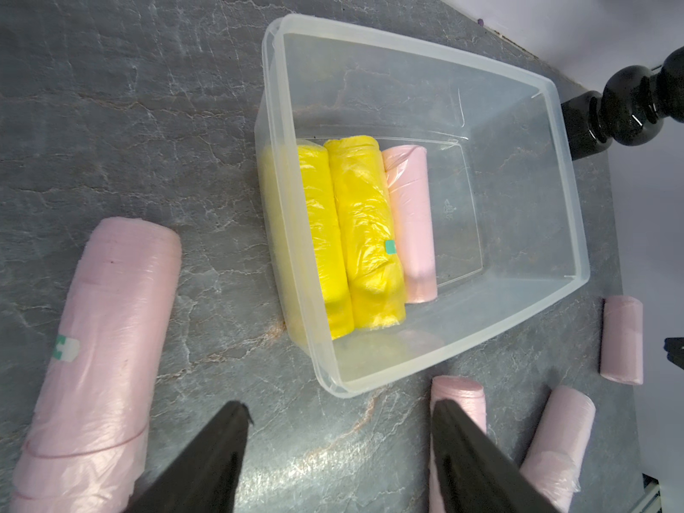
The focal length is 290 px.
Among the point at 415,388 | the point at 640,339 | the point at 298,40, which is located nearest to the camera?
the point at 298,40

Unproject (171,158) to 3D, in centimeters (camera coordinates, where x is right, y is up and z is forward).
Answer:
(-12.0, 6.4, 19.8)

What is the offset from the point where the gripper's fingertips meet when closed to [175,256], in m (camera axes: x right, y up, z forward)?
(-0.095, 0.049, 0.069)

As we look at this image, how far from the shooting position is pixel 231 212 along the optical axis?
21.5cm

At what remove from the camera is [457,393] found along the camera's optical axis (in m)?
0.270

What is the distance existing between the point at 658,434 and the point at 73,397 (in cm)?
85.1

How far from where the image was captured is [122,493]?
0.142 m

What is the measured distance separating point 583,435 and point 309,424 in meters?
0.349

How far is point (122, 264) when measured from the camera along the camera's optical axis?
5.62 inches

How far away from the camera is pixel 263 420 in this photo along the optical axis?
0.711 feet

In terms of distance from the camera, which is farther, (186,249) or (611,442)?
(611,442)

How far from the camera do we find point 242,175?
222 millimetres

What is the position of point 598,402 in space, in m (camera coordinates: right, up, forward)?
(0.415, -0.221, 0.482)

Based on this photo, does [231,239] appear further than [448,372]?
No

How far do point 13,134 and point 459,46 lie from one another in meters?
0.446

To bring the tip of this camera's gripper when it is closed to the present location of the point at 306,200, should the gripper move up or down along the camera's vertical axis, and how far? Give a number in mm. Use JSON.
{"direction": "up", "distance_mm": 85}

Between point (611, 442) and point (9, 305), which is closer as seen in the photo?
point (9, 305)

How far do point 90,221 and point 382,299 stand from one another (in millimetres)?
197

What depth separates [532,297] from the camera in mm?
263

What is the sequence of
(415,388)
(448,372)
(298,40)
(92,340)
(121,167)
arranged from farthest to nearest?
(448,372) → (415,388) → (121,167) → (298,40) → (92,340)

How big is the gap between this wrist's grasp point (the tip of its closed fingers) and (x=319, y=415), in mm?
163

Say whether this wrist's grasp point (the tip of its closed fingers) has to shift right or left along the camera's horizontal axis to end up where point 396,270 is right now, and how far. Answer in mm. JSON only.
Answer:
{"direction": "right", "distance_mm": 44}

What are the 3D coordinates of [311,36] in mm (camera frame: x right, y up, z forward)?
(-17, 114, 156)

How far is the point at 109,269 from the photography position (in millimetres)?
140

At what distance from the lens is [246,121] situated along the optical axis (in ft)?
0.745

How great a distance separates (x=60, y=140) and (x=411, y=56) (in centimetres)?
23.0

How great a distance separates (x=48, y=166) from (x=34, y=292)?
0.070 m
